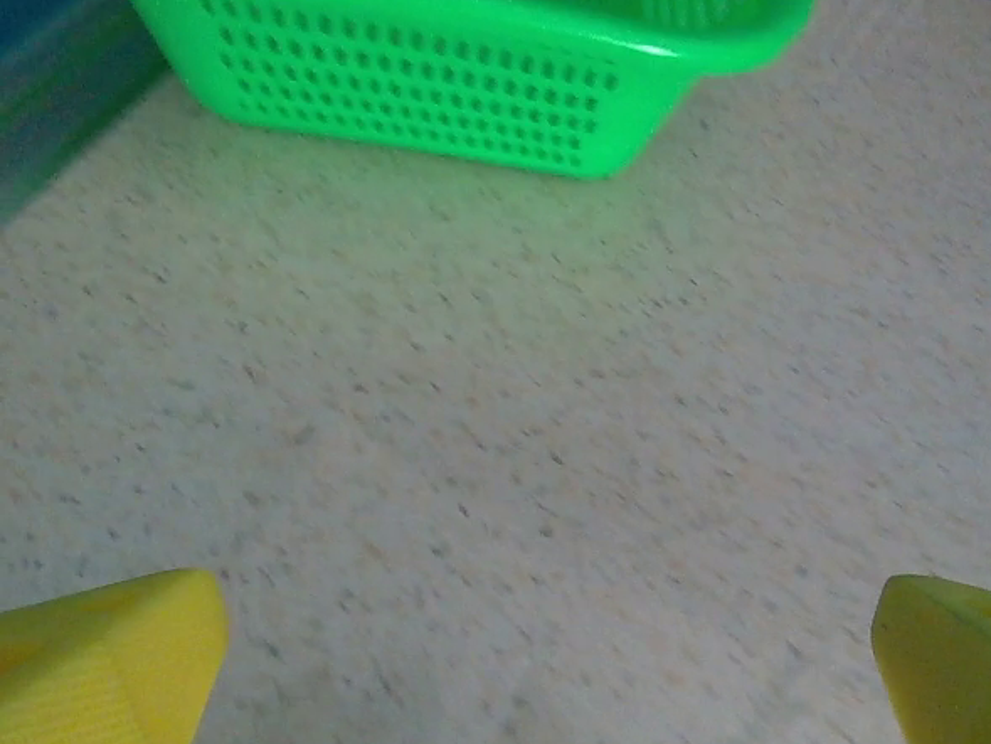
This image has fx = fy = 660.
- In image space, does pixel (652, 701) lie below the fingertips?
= yes
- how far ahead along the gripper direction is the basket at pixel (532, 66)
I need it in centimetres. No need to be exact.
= 17
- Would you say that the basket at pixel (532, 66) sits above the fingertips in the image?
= yes
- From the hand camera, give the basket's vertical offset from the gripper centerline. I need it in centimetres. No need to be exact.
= 6 up
